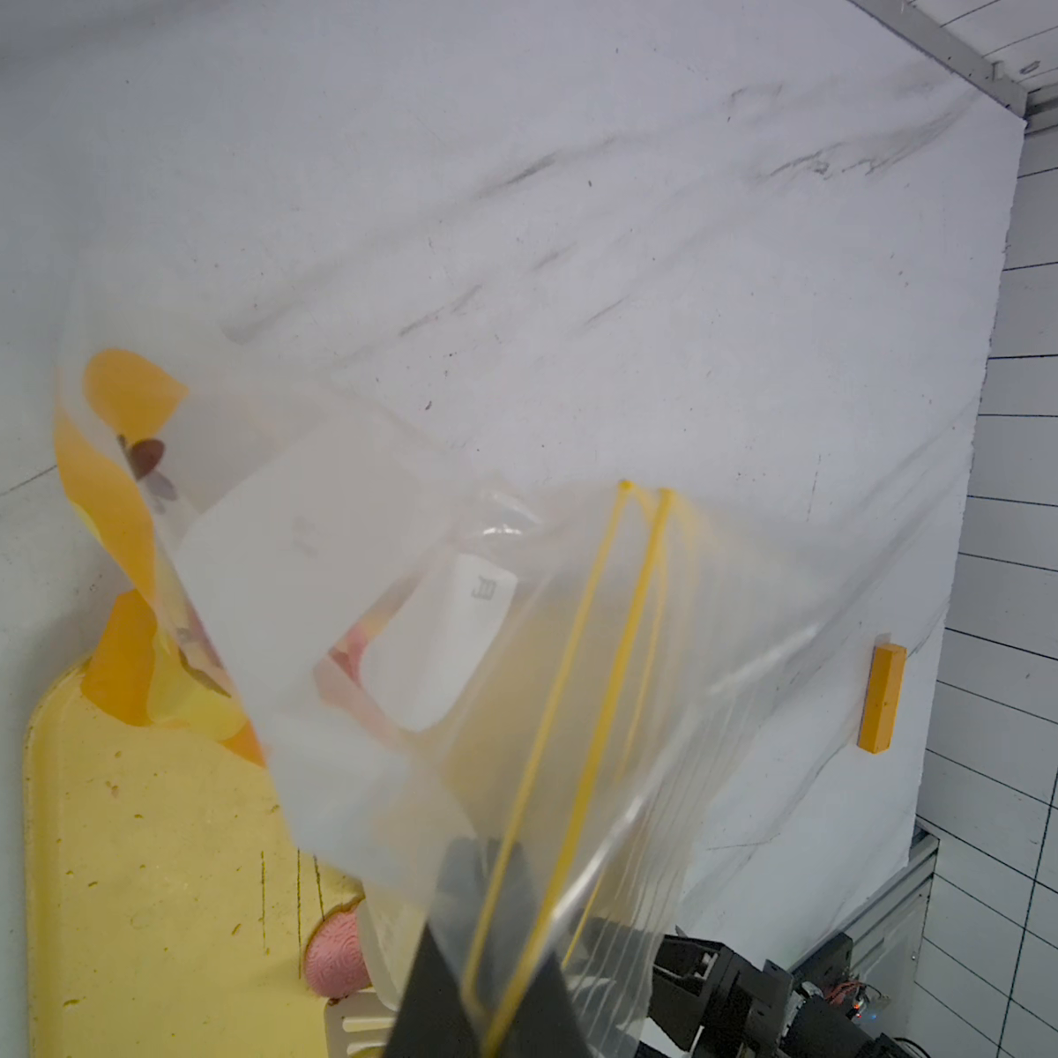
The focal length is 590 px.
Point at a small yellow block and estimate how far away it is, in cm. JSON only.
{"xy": [889, 655], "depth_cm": 52.5}
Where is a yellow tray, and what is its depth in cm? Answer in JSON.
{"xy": [177, 901], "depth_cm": 23.6}
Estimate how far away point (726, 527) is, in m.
0.389
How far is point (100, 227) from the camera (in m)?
0.190
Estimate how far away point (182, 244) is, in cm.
20.2
